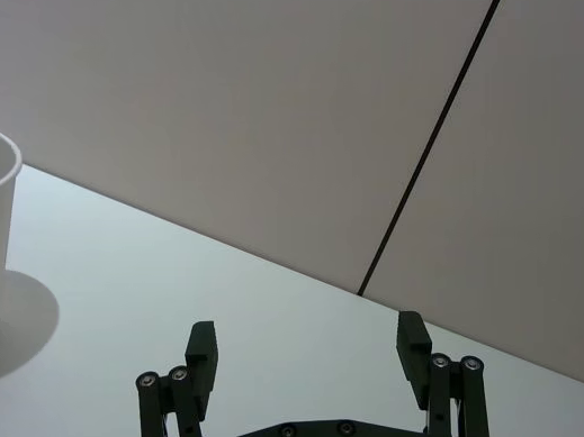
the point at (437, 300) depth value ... 14.6 in.
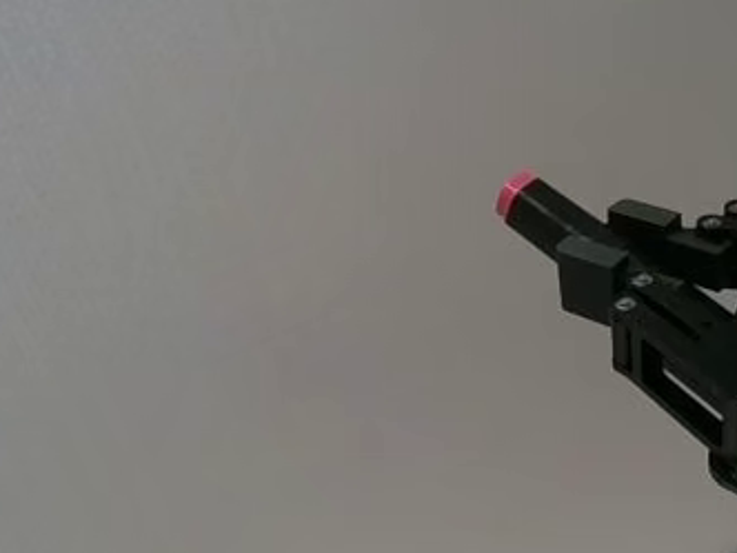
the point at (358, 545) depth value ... 13.7 in.
